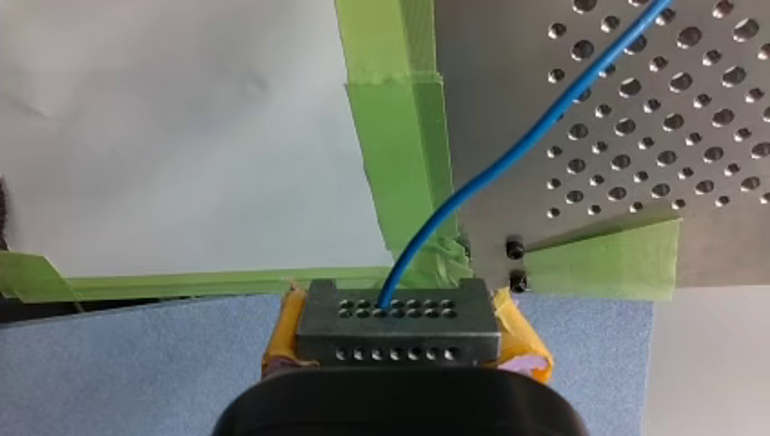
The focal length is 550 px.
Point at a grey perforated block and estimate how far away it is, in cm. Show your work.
Position in the image: (396, 320)
Endpoints: (298, 322), (496, 322)
Apparent size = 496 − 298 = 198 px
Real size ≈ 4.2 cm
Distance = focal length × real size / apparent size = 550 × 4.2 / 198 = 11.7 cm
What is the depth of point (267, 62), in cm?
24.7
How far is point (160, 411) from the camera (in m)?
0.439
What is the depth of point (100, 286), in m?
0.395
